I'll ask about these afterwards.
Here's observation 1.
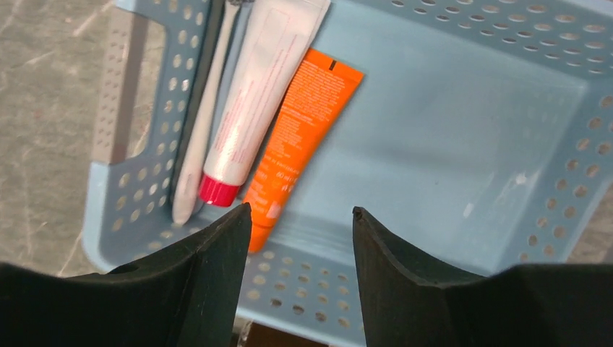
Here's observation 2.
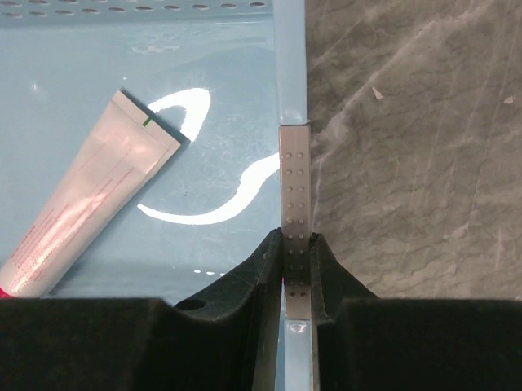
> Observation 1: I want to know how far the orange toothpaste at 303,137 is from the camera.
8.5 inches
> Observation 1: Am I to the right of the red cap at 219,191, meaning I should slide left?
yes
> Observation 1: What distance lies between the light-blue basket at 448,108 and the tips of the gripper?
5.8 inches
